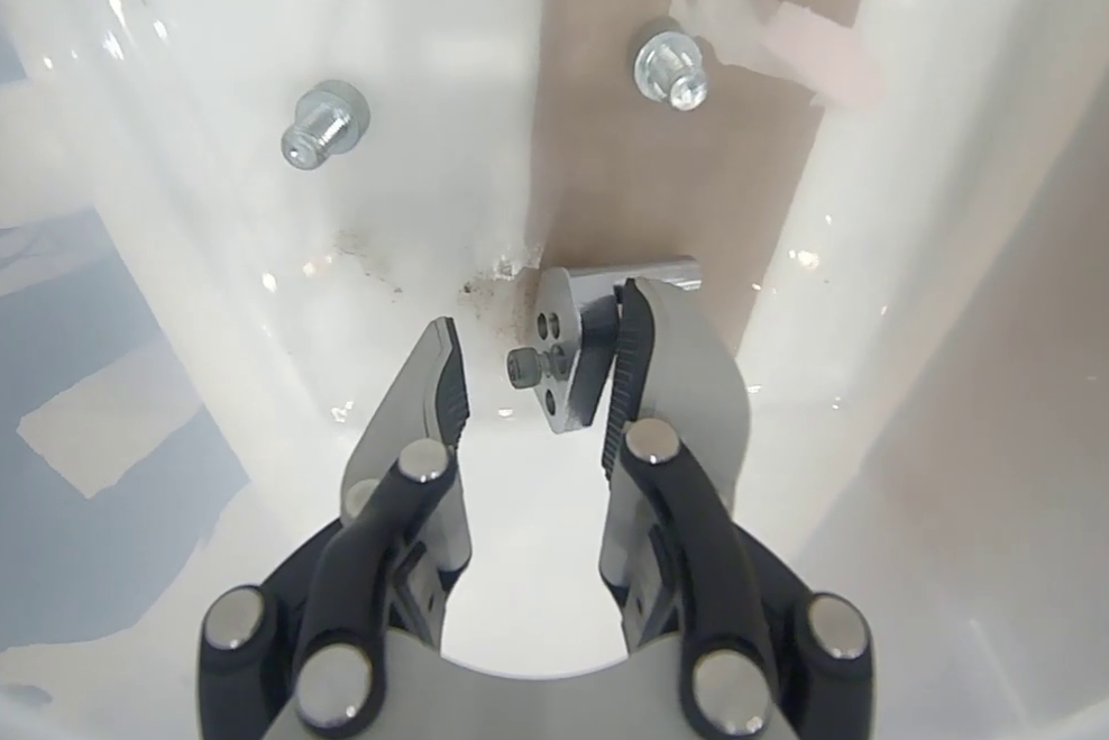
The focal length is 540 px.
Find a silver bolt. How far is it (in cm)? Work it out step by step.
Position in the image: (321, 125)
Endpoints: (306, 93), (338, 154)
Span in the image = sqrt((338 - 306)^2 + (154 - 93)^2) = 69 px
Physical span: about 1.2 cm
Depth = focal length * physical span / span in the image = 540 * 1.2 / 69 = 9.4 cm
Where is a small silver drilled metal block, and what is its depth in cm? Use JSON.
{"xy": [562, 338], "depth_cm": 12.5}
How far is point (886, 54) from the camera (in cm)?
10.8
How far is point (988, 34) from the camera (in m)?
0.106
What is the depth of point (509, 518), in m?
0.213
